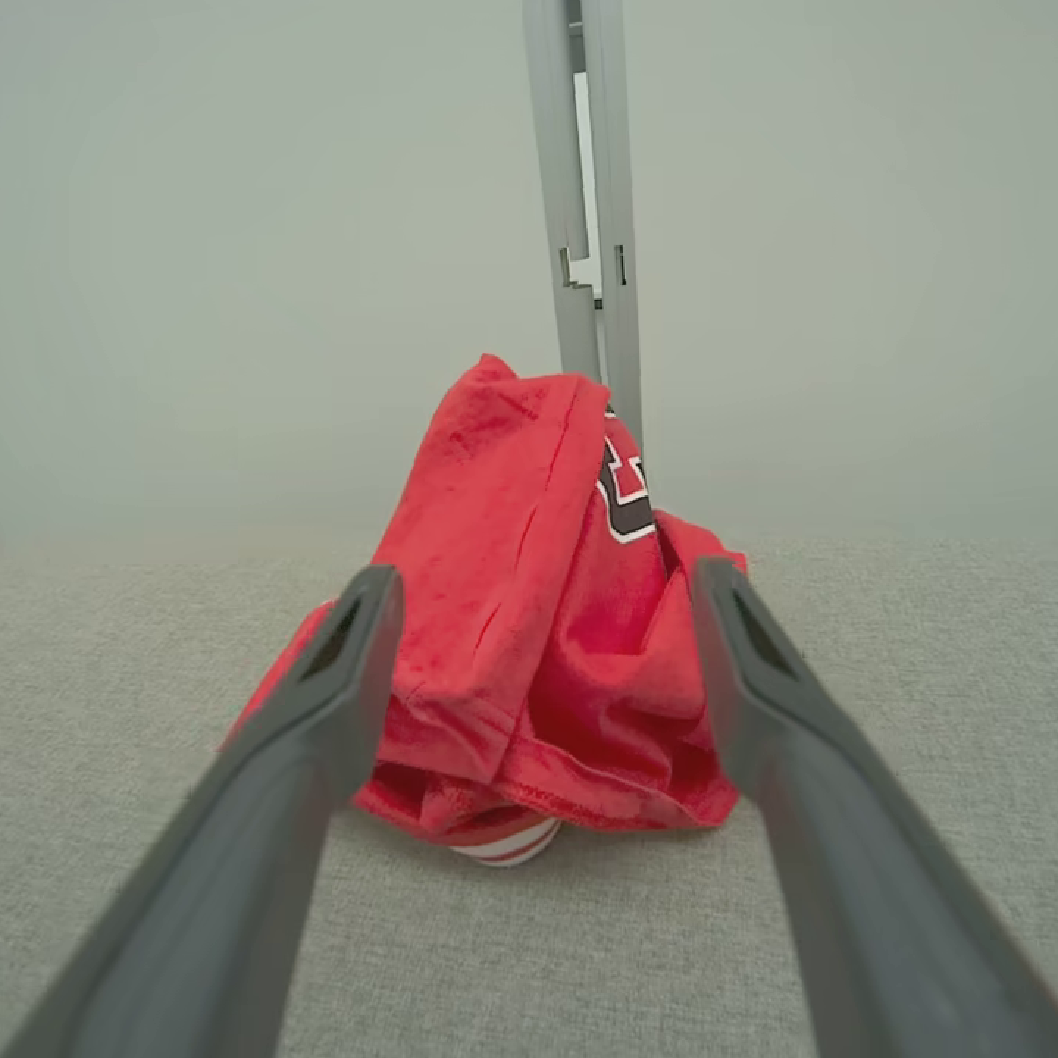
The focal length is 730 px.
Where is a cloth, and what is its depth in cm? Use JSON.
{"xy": [550, 722], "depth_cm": 22.5}
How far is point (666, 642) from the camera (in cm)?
22.7
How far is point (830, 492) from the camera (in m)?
0.705
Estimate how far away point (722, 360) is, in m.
0.676
